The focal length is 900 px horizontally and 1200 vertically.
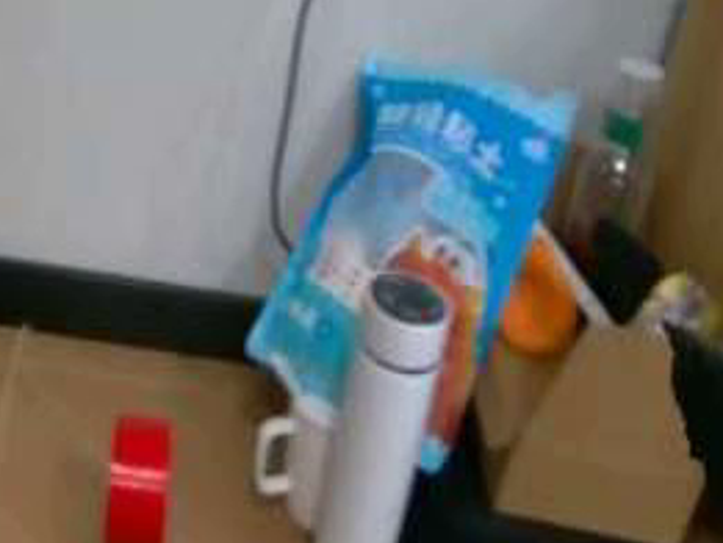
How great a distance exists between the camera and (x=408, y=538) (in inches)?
30.70

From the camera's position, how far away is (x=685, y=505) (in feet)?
2.45

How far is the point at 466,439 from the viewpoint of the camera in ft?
2.59

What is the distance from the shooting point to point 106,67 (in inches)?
33.95

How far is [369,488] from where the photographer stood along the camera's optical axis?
72.1cm

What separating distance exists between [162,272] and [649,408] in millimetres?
489

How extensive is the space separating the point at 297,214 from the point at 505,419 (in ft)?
0.98

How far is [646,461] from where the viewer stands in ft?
2.39

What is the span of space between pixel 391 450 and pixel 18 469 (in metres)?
0.35

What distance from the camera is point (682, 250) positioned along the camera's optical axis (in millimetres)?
842

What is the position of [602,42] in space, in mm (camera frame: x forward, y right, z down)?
(921, 223, -162)

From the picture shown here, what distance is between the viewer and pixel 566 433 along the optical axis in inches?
28.13

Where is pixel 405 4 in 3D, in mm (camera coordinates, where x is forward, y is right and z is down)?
(883, 37, -189)

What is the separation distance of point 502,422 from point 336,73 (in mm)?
312

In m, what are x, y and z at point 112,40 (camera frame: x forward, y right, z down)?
(0.853, -0.243, -0.169)

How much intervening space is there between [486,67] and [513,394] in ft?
0.88

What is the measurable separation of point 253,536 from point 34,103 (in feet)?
1.27

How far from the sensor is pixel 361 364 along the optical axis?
2.278 feet
